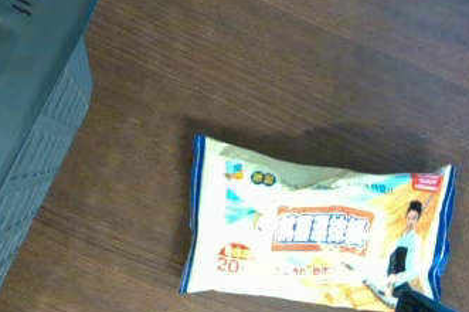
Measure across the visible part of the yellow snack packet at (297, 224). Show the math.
Real size ≈ 21.7 cm
Edge pixels: (192, 214), (447, 240)
Apparent size = √((447 - 192)² + (240 - 214)²) = 256 px
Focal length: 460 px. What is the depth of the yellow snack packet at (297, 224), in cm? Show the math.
Distance from the camera = focal length · real size / apparent size = 460 · 21.7 / 256 = 39.0 cm
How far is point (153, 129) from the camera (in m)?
0.425
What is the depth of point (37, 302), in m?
0.418
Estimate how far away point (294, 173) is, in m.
0.389
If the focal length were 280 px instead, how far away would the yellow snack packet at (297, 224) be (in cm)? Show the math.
Distance from the camera = focal length · real size / apparent size = 280 · 21.7 / 256 = 23.7 cm
